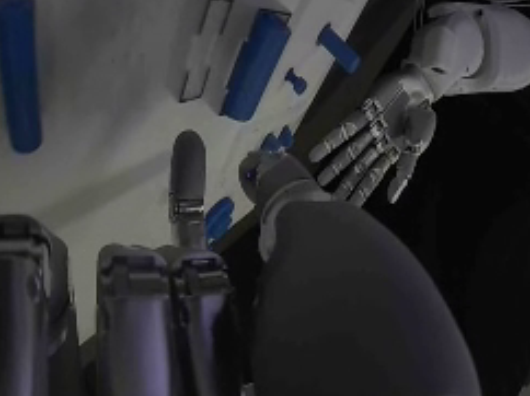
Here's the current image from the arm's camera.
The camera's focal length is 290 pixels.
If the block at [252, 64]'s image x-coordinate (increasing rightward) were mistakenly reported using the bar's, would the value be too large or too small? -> too small
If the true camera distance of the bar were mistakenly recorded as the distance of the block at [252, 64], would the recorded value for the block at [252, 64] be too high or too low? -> too low
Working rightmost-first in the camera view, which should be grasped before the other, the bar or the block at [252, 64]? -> the block
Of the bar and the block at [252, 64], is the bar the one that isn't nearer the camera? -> no
